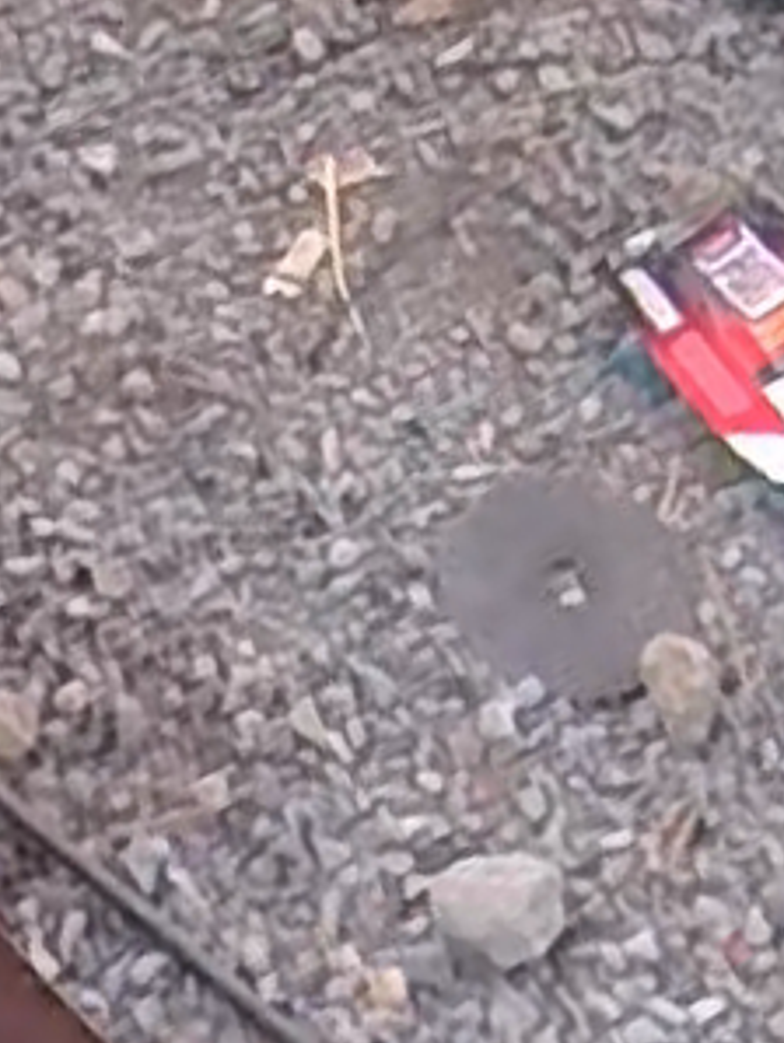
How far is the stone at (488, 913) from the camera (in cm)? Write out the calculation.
Opposite edges: (428, 910), (568, 910)
Real size ≈ 3.7 cm
Size in the image = 568 − 428 = 140 px
Focal length ≈ 2160 px
Depth = focal length × real size ÷ size in the image = 2160 × 3.7 ÷ 140 = 57.1 cm
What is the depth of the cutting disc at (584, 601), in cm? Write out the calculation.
Opposite edges: (436, 587), (700, 589)
Real size ≈ 7.8 cm
Size in the image = √((700 − 436)² + (589 − 587)²) = 264 px
Depth = focal length × real size ÷ size in the image = 2160 × 7.8 ÷ 264 = 63.8 cm
